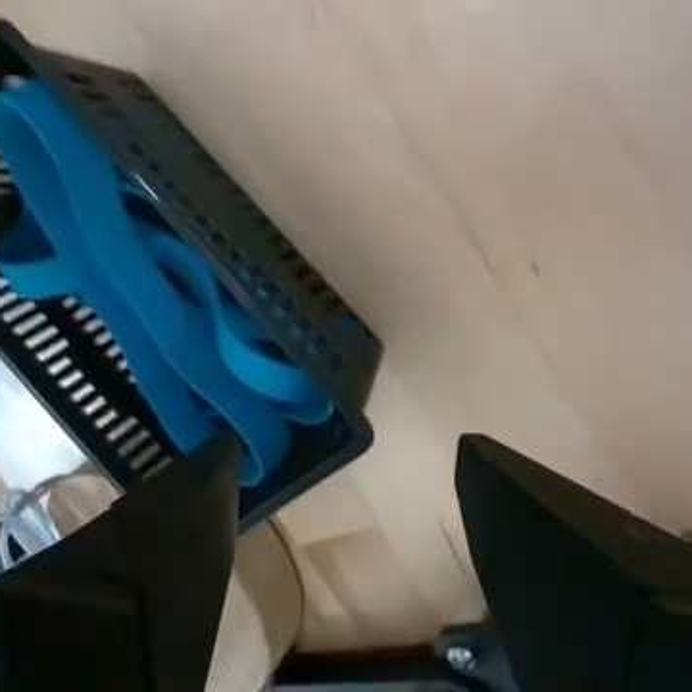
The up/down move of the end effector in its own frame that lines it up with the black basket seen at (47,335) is 2.8 centimeters down.
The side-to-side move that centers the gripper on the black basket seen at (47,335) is 11.2 centimeters to the left.
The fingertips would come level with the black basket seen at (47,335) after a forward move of 15.3 centimeters.
